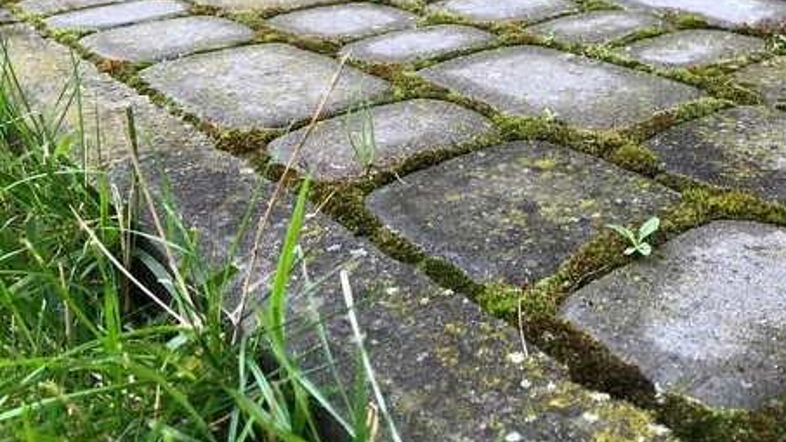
A straight line from the grey stone block near (x=727, y=309) to the square paver stone near (x=516, y=207) would be 12.6 cm long.
The z-distance from the camera to the grey stone block near (x=727, y=309) is 55.8 cm.
The square paver stone near (x=516, y=207) sits 63.7 cm from the camera.
